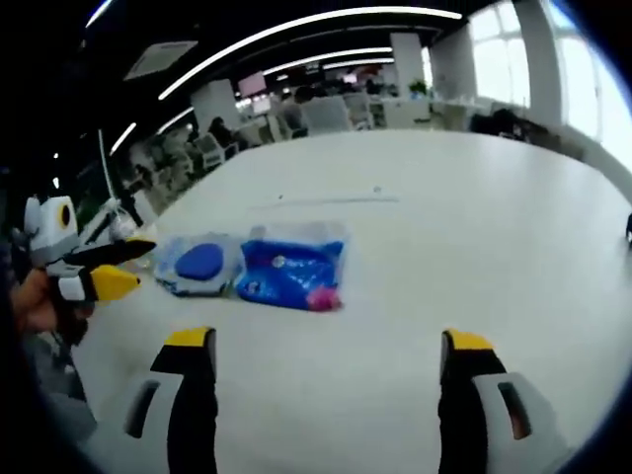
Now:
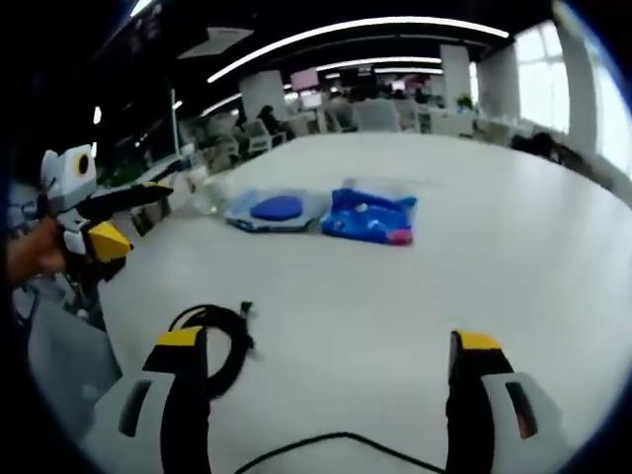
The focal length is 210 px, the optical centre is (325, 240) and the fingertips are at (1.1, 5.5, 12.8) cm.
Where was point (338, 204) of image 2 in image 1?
[251, 259]
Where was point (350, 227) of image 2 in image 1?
[266, 290]
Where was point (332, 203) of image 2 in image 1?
[244, 259]
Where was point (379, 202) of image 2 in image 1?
[299, 252]
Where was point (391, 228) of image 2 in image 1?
[313, 289]
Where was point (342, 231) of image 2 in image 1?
[258, 296]
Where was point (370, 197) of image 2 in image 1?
[287, 247]
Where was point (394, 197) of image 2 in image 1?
[318, 243]
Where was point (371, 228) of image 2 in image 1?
[289, 291]
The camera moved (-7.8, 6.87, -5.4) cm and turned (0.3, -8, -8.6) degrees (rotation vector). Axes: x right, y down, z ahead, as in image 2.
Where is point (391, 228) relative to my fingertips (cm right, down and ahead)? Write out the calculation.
Same point in image 1: (313, 289)
Lens distortion: small
Without the rotation = (313, 289) rotated by (-0.3, 8, 8.6) degrees = (335, 290)
Parallax in y = 290 - 228 = 62 px
Pixels from centre = 290 - 240 = 50 px
Depth = (focal length * move down - pixels from centre * move ahead) / parallax = (210 * 6.87 - 50 * (-5.4)) / 62 = (1442.7 - (-270)) / 62 = 1712.7 / 62 = 27.6 cm
Right of the camera: about 9.0 cm
Down from the camera: about -1.6 cm
From the fingertips = (right, down, depth) - fingertips = (9.0, -1.6, 27.6) - (1.1, 5.5, 12.8) = (7.9, -7.1, 14.8) cm
Between the fingers? no
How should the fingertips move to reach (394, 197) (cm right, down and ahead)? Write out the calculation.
Same point in image 1: (318, 243)
Lens distortion: too large to triangulate
Estimated depth: about 29.5 cm
Right of the camera: about 10.2 cm
Down from the camera: about -6.3 cm
From the fingertips = (right, down, depth) - fingertips = (10.2, -6.3, 29.5) - (1.1, 5.5, 12.8) = (9.1, -11.8, 16.7) cm
Between the fingers? no
